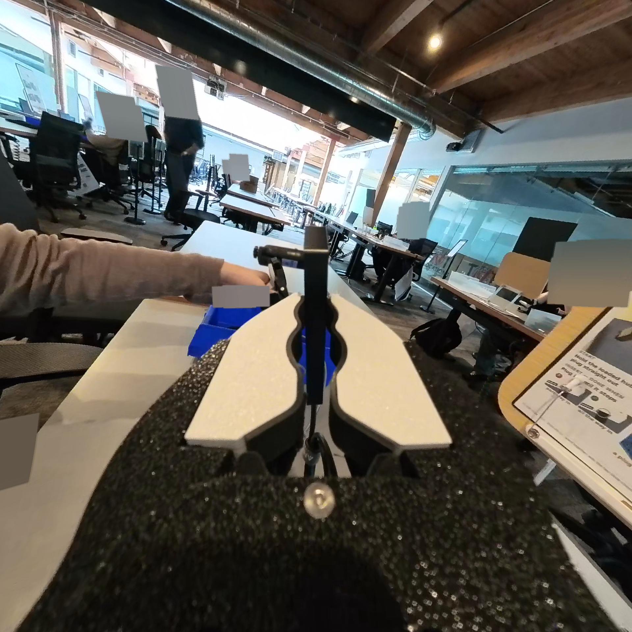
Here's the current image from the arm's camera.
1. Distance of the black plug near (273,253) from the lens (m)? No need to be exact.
0.5
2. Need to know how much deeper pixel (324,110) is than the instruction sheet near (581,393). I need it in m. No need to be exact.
4.2
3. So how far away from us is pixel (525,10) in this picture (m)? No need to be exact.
2.8
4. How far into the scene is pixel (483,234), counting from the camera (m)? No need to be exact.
4.5
